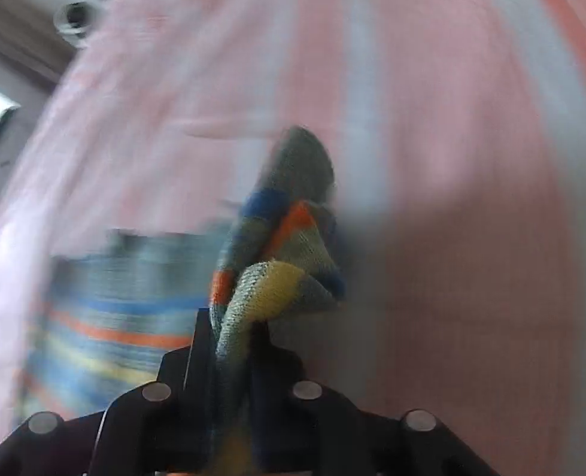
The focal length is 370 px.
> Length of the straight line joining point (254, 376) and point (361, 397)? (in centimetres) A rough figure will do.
A straight line from point (254, 376) to point (361, 397) would be 7 cm long.
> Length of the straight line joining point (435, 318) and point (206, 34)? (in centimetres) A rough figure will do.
A straight line from point (435, 318) to point (206, 34) would be 43 cm long.
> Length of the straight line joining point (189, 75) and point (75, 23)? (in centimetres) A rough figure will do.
A straight line from point (189, 75) to point (75, 23) would be 193 cm long.
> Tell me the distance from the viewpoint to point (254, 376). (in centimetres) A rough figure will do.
Point (254, 376) is at a depth of 8 cm.
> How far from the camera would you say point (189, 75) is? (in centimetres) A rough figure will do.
From the lens, point (189, 75) is about 37 cm away.
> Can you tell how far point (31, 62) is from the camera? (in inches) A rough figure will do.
Point (31, 62) is at a depth of 67 in.
